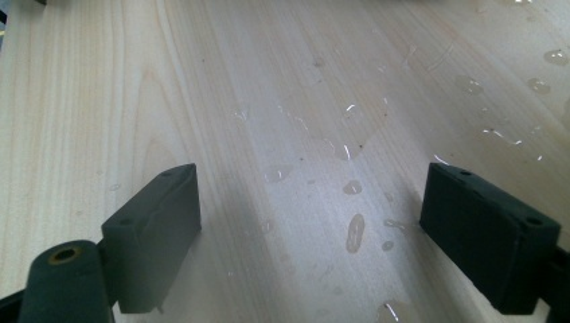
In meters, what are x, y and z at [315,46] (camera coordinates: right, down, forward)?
(0.015, -0.057, 0.146)

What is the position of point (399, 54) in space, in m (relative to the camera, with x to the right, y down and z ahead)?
(0.056, -0.052, 0.141)

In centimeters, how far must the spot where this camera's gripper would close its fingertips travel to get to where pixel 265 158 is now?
1.9

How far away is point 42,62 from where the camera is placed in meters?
0.147

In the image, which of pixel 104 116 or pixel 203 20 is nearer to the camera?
pixel 104 116

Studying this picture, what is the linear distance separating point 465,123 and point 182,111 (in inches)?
4.79

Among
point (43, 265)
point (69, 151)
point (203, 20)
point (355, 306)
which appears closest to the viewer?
point (43, 265)

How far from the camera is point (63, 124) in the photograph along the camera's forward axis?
0.129 metres

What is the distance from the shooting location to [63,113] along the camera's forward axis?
13.1 cm

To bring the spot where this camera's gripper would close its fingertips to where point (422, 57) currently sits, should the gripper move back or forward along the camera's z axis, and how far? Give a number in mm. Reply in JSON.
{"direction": "forward", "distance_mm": 27}

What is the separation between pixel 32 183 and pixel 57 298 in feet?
0.315

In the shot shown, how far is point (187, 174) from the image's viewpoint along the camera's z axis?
82 millimetres

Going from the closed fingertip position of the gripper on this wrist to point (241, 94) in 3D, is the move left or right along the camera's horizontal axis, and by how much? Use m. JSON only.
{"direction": "left", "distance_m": 0.028}

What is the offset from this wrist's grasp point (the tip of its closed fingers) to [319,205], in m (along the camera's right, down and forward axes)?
(0.004, 0.010, -0.005)

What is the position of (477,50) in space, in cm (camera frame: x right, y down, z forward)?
(9.4, -5.4, 14.1)

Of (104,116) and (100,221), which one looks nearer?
(100,221)

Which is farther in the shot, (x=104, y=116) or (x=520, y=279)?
(x=104, y=116)

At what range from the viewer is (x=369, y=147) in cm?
11.8

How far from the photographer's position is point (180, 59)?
145mm

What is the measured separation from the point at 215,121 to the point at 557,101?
0.147 m

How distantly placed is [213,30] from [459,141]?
130mm

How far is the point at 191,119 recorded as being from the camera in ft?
0.418

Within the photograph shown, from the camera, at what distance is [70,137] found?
4.92 inches

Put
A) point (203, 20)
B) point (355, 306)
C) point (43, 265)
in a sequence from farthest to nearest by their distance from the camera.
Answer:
1. point (203, 20)
2. point (355, 306)
3. point (43, 265)

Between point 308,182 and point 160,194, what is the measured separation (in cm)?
5.7

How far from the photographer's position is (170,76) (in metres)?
0.140
